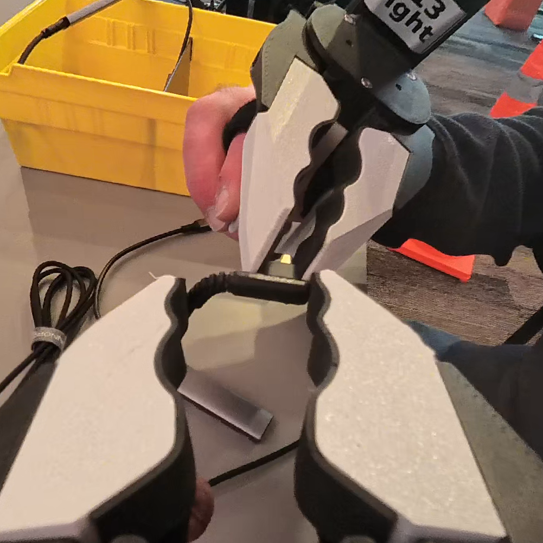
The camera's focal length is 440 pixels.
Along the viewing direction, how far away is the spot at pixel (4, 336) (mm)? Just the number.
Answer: 289
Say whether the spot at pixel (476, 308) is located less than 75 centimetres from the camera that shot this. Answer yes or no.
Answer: no
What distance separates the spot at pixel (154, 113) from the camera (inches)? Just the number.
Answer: 14.6
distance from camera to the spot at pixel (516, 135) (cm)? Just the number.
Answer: 35.3
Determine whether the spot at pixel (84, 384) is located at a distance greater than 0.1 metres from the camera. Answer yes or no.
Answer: no
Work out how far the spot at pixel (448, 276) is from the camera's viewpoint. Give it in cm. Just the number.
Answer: 157.4
